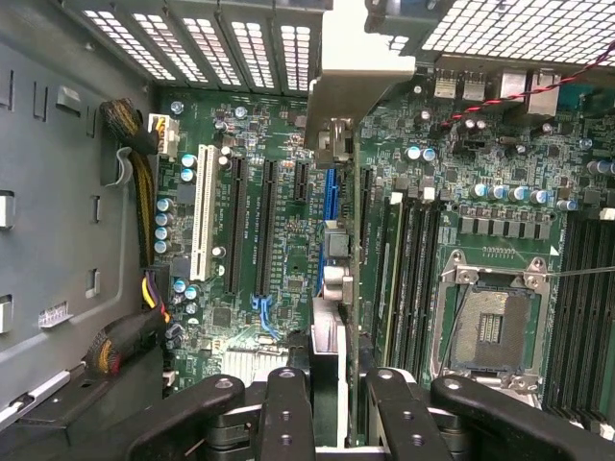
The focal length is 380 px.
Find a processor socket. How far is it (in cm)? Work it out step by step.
Position in the image: (491, 327)
Edge pixels: (434, 314), (544, 325)
Size in the image = √((544 - 434)² + (325 - 314)²) = 111 px
True size ≈ 7.7 cm
Distance from the camera = focal length × true size / size in the image = 380 × 7.7 / 111 = 26.4 cm
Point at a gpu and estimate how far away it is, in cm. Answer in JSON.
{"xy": [340, 289], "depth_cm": 13.2}
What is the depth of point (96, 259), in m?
0.20
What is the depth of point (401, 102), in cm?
24.6
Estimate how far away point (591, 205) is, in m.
0.25
